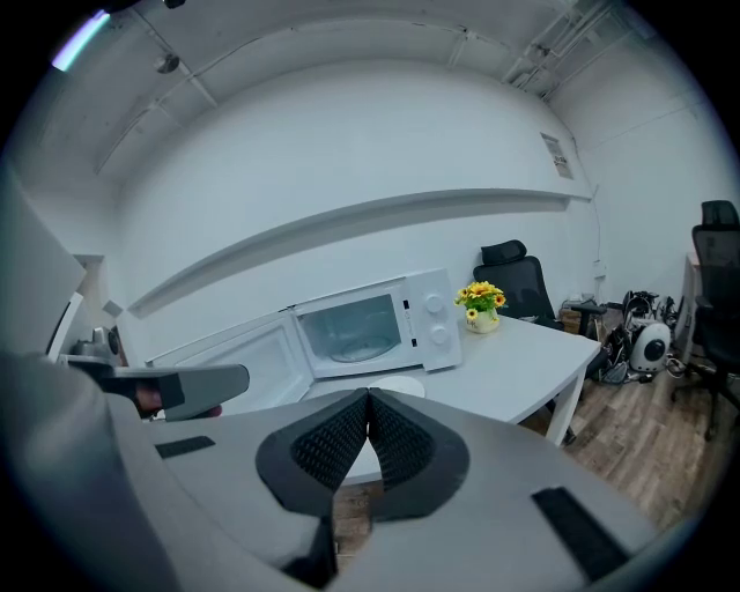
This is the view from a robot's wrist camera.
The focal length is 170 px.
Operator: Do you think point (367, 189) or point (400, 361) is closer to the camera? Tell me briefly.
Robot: Point (400, 361) is closer.
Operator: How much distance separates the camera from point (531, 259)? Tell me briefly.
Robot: Approximately 990 millimeters.
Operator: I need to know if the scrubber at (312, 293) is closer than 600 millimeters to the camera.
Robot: I can't find the scrubber in this picture.
